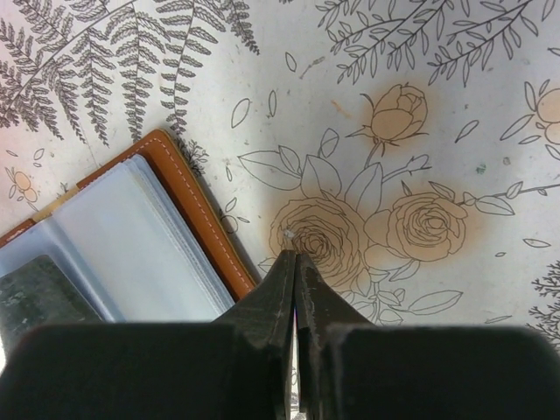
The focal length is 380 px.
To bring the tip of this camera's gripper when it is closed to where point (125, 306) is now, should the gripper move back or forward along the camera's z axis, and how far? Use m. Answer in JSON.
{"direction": "forward", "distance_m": 0.034}

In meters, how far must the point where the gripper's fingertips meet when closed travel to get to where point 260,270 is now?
0.019

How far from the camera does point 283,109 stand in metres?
0.133

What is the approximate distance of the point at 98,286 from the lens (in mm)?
185

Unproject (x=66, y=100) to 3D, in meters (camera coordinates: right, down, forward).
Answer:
(-0.091, -0.047, 0.166)

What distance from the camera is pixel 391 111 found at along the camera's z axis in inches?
4.73

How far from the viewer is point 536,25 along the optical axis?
0.325 ft

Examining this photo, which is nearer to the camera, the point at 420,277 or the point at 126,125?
the point at 420,277

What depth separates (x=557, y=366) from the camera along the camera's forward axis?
0.030 meters

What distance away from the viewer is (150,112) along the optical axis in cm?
15.3

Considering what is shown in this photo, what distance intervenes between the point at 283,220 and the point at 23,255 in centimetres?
14.3

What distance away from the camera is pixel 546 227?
115 millimetres

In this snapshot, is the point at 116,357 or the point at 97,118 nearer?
the point at 116,357

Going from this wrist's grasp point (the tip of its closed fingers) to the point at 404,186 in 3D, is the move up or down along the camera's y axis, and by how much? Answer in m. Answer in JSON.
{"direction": "up", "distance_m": 0.028}

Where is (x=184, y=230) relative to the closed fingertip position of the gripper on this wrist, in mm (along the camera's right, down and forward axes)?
(-45, -12, 7)

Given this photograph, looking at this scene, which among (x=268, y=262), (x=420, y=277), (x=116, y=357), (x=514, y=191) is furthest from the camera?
(x=268, y=262)

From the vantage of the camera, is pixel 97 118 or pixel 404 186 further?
pixel 97 118

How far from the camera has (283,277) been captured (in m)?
0.112

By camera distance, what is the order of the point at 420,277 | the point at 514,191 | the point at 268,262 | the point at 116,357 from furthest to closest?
the point at 268,262, the point at 420,277, the point at 514,191, the point at 116,357

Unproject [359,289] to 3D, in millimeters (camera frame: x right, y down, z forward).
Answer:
(31, 31, 147)

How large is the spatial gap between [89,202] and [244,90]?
0.086m

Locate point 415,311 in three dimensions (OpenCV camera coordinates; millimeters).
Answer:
(52, 39, 142)

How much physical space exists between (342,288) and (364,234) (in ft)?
0.084

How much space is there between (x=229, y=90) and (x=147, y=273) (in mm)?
88

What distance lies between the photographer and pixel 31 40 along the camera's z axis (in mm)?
161

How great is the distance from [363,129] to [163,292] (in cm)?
11.2

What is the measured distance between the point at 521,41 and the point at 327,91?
0.187ft
